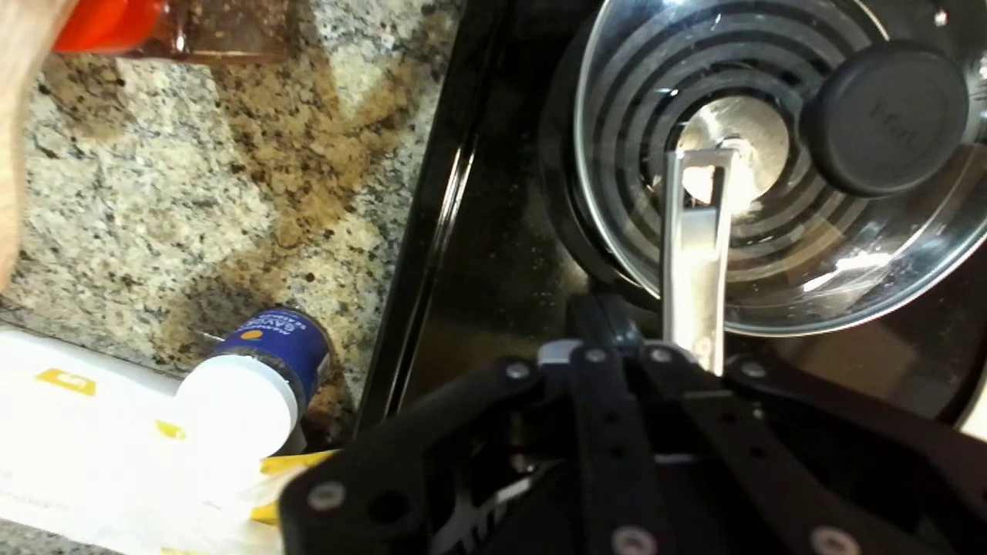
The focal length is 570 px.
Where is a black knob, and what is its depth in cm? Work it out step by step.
Pixel: (885, 110)
Endpoints: (837, 68), (939, 170)
Size in the image = sqrt((939 - 837)^2 + (170 - 68)^2) = 144 px
Real size: about 5.2 cm
Depth = focal length * real size / size in the image = 570 * 5.2 / 144 = 20.6 cm
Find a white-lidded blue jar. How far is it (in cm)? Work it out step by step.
Pixel: (248, 388)
Endpoints: (218, 345), (296, 423)
Size in the image = sqrt((296 - 218)^2 + (423 - 345)^2) = 110 px
Real size: about 6.6 cm
Depth = focal length * real size / size in the image = 570 * 6.6 / 110 = 34.2 cm
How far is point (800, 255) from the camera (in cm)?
29.1
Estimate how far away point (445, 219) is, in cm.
29.9
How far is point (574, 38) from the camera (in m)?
0.268
